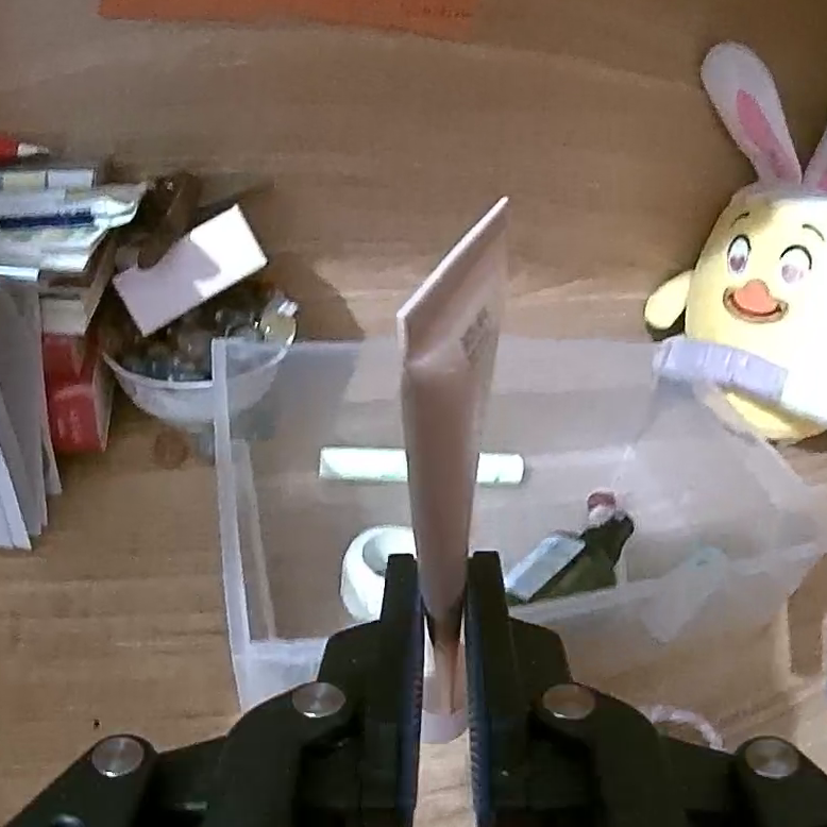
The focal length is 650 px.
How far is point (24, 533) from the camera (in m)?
0.247
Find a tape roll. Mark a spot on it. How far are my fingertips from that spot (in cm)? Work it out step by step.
Where the fingertips would meet: pixel (445, 578), depth: about 13.1 cm
Tape roll: pixel (368, 554), depth: about 26.7 cm
Forward = object depth - fingertip depth = 26.7 - 13.1 = 13.6 cm
Right of the fingertips: about -3.2 cm
Down from the fingertips: about 2.6 cm
Distance = sqrt(forward^2 + right^2 + down^2) = sqrt(13.6^2 + (-3.2)^2 + 2.6^2) = 14.2 cm
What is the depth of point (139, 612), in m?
0.249
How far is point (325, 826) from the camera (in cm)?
6.2
